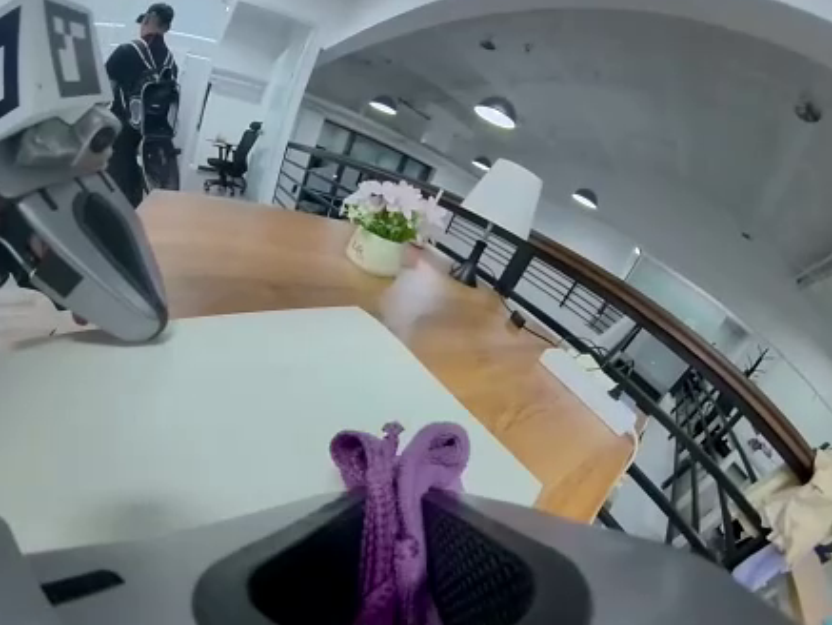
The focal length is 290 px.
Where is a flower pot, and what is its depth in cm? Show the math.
Location: (374, 254)
Opposite edges: (348, 243), (400, 263)
Span in pixels = √((400 - 348)² + (263 - 243)²) = 56 px
Physical span ≈ 11.8 cm
Depth = focal length × physical span / span in pixels = 290 × 11.8 / 56 = 61.1 cm
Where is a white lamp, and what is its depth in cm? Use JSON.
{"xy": [503, 197], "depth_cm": 69.7}
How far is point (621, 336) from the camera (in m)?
3.660
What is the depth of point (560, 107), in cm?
309.9
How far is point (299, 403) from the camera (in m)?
0.169
